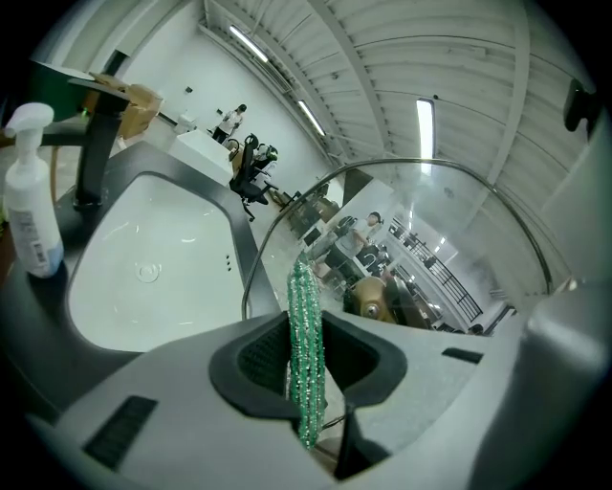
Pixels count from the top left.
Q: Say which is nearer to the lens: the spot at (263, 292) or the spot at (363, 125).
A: spot at (263, 292)
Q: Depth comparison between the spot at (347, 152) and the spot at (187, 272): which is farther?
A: spot at (347, 152)
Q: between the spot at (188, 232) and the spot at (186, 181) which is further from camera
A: spot at (186, 181)
